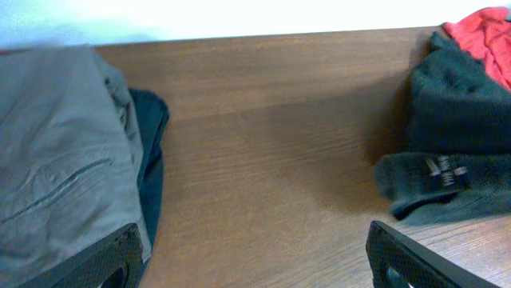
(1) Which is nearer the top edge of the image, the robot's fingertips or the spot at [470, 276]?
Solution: The robot's fingertips are nearer the top of the image than the spot at [470, 276].
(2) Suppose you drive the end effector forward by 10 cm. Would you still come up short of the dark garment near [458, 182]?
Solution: Yes
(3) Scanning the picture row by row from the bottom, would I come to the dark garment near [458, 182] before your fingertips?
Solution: No.
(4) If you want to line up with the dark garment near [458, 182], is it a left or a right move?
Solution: Right, judging by the image.
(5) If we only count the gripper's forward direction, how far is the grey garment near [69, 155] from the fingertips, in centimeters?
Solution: The grey garment near [69, 155] is 14.3 cm ahead.
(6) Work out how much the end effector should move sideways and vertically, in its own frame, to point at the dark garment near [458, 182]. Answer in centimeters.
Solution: The in-plane displacement from the gripper axis to the dark garment near [458, 182] amounts to 22.2 cm right and 8.9 cm down.
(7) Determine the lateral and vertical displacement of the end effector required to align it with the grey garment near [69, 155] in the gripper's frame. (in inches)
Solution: Move the gripper 6.9 in left and 1.7 in down.
